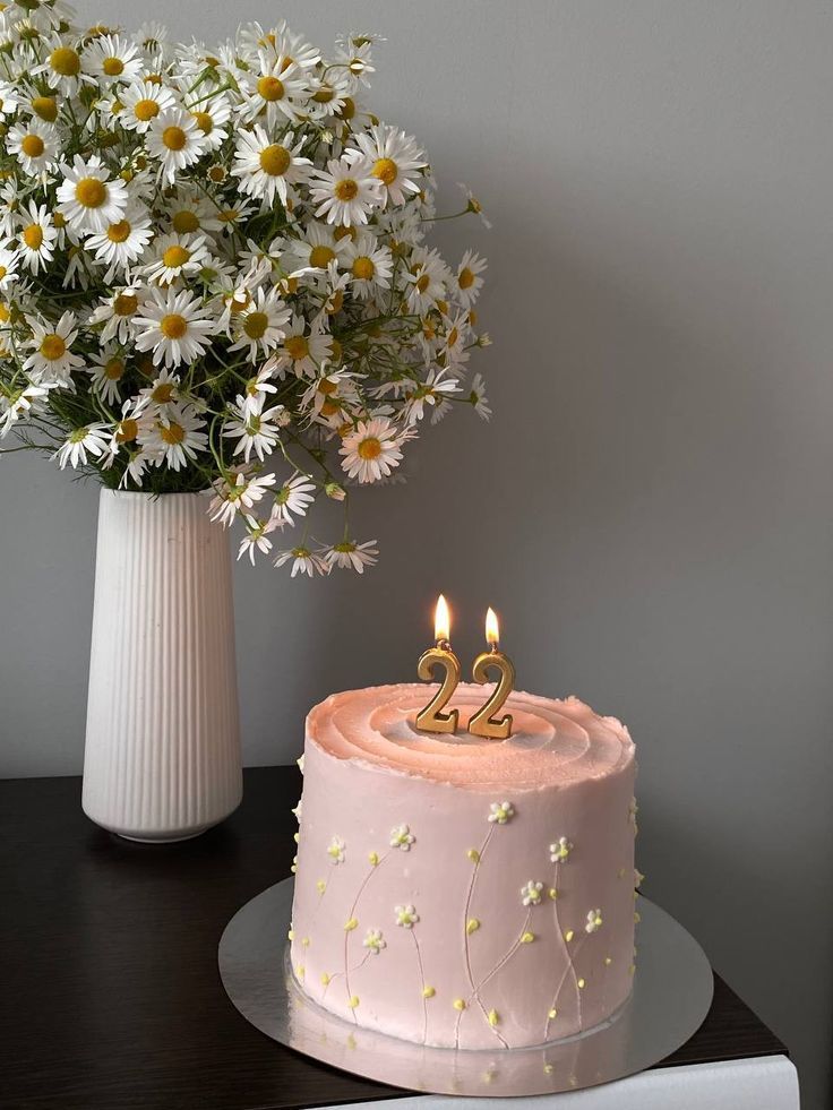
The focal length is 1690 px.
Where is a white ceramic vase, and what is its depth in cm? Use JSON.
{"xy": [160, 672], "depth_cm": 96.1}
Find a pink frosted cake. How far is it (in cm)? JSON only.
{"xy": [464, 868], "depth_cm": 79.3}
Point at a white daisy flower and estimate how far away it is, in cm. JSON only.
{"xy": [173, 327], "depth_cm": 84.5}
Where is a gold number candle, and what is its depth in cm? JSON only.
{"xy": [448, 678], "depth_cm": 86.3}
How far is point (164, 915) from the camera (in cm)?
91.4
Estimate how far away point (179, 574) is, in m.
0.958
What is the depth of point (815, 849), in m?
1.270
